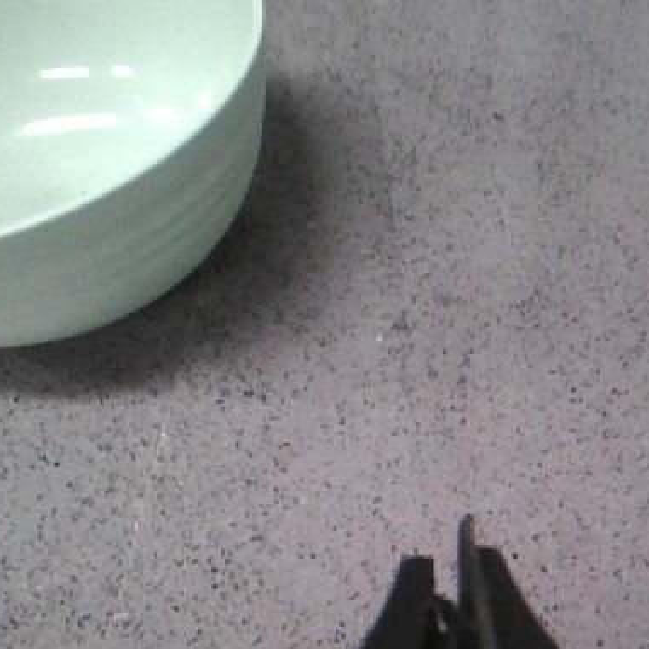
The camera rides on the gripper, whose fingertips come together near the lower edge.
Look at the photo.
- fingertips to the bowl @ <80, 137>: 33.4 cm
